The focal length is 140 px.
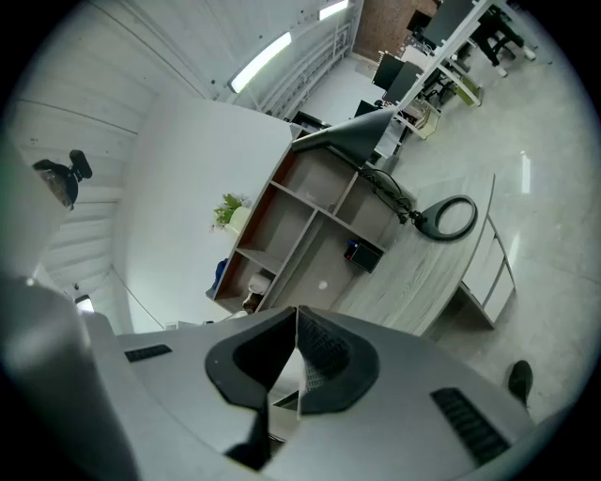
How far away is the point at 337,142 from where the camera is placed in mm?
286

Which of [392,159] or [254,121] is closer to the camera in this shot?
[254,121]

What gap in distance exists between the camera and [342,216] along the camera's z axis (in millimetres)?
640

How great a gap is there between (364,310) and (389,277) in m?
0.146

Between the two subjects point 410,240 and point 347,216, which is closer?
point 410,240

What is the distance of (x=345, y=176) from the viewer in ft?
2.022

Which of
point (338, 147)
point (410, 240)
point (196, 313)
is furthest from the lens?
point (196, 313)

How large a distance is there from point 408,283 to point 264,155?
2.576ft

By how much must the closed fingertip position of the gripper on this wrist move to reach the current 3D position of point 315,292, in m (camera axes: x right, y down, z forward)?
(0.080, 0.213, 0.585)

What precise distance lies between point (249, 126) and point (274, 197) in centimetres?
43.9

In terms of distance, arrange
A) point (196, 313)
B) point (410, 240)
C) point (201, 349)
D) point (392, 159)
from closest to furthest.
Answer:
point (201, 349) < point (410, 240) < point (196, 313) < point (392, 159)

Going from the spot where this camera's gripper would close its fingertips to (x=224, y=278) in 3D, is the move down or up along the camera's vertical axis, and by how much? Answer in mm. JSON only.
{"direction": "down", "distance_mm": 125}

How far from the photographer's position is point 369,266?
54.4 centimetres

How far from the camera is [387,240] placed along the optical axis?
56.2 centimetres

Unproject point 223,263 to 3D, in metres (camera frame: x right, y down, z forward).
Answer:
(-0.366, 0.111, 0.619)

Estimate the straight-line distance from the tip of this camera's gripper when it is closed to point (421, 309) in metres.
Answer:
0.349

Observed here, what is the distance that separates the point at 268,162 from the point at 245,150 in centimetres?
14.7

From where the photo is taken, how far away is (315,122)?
2880 millimetres

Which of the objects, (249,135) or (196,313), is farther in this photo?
(196,313)

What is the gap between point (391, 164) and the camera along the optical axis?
2.618 meters

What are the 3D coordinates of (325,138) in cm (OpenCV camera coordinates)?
(5.9, -25.0, 30.5)

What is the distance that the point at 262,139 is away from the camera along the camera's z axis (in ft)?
2.039

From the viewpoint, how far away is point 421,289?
0.952 ft

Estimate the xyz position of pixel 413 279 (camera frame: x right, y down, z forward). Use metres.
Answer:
(0.316, 0.111, 0.333)

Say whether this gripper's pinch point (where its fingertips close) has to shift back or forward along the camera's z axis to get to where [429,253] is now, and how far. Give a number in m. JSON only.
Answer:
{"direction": "forward", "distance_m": 0.213}

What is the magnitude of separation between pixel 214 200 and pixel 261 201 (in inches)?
12.91

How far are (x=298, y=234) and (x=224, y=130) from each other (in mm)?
723
